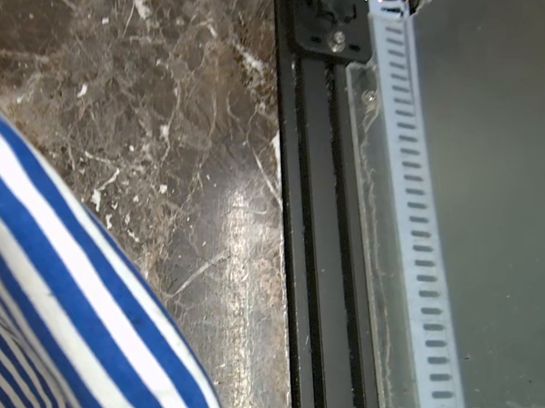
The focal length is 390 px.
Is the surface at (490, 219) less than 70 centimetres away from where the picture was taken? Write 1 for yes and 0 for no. 1
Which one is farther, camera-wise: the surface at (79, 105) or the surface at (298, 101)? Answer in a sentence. It would be the surface at (298, 101).
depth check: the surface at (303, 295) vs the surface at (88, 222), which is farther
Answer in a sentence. My answer is the surface at (303, 295).
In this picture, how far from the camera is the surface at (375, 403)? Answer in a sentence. I'd say 26.5 centimetres.
